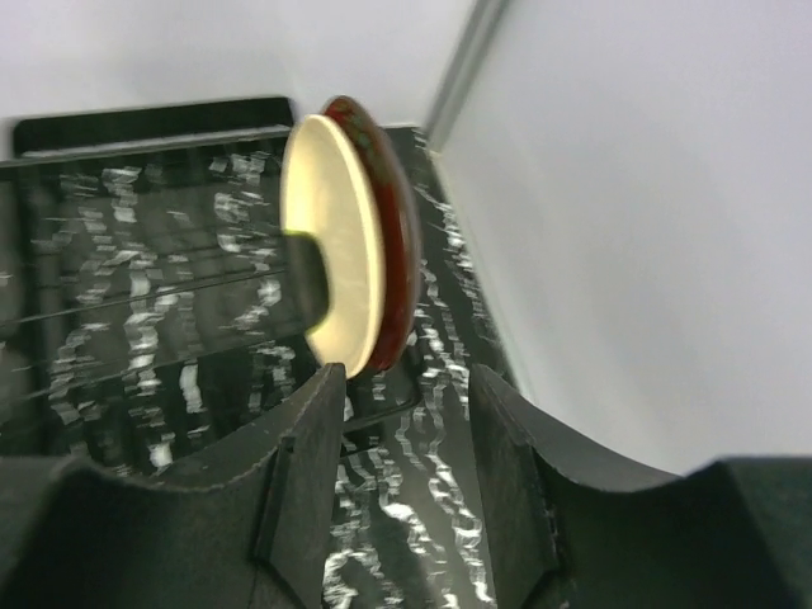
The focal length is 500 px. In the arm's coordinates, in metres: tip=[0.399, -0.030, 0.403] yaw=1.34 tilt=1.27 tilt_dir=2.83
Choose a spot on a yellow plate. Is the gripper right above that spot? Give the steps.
Yellow plate: pixel (327, 202)
Where the gripper would land: (317, 473)
Offset right in the picture ≈ -0.020 m, ignoring height (the point only appears right of the landing spot because of the viewpoint)
Offset up in the picture ≈ 0.144 m
Picture right, in the arm's axes = (cos(yaw), sin(yaw)) = (cos(1.34), sin(1.34)) = (0.229, 0.973)
Picture up, in the arm's axes = (-sin(yaw), cos(yaw)) = (-0.973, 0.229)
Move = offset right · picture right + offset up · picture up = -0.020 · (0.229, 0.973) + 0.144 · (-0.973, 0.229) = (-0.145, 0.014) m
Target = tip + move = (0.399, -0.030) + (-0.145, 0.014) = (0.254, -0.016) m
Length of the move = √((-0.145)² + 0.014²) = 0.146 m
Lined up (within 0.02 m)? 0.146 ≥ 0.02, so no
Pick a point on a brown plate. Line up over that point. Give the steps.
Brown plate: pixel (390, 184)
Where the gripper would land: (317, 473)
Offset right in the picture ≈ 0.003 m
Offset up in the picture ≈ 0.099 m
Picture right, in the arm's axes = (cos(yaw), sin(yaw)) = (cos(1.34), sin(1.34)) = (0.229, 0.973)
Picture up, in the arm's axes = (-sin(yaw), cos(yaw)) = (-0.973, 0.229)
Move = offset right · picture right + offset up · picture up = 0.003 · (0.229, 0.973) + 0.099 · (-0.973, 0.229) = (-0.096, 0.026) m
Target = tip + move = (0.399, -0.030) + (-0.096, 0.026) = (0.303, -0.004) m
Length of the move = √((-0.096)² + 0.026²) = 0.099 m
Lined up to begin with (within 0.02 m)? 0.099 ≥ 0.02, so no
